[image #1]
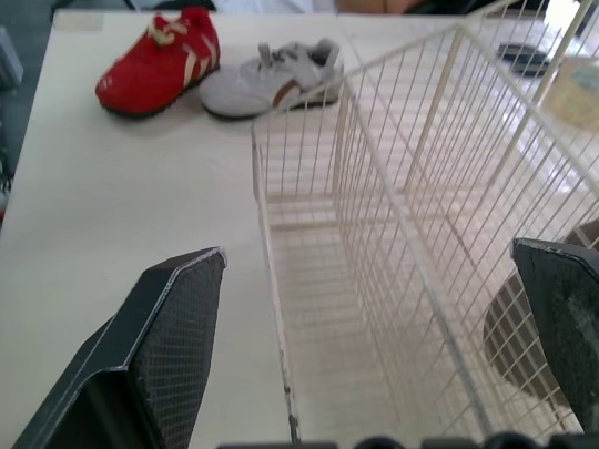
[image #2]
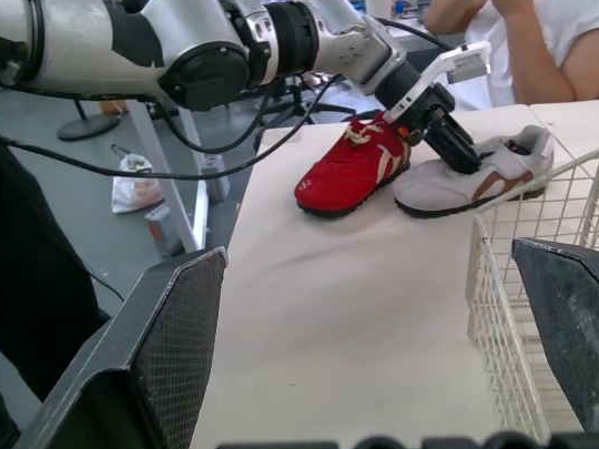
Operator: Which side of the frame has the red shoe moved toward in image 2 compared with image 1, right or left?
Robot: right
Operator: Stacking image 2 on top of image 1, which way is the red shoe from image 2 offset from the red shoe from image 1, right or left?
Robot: right
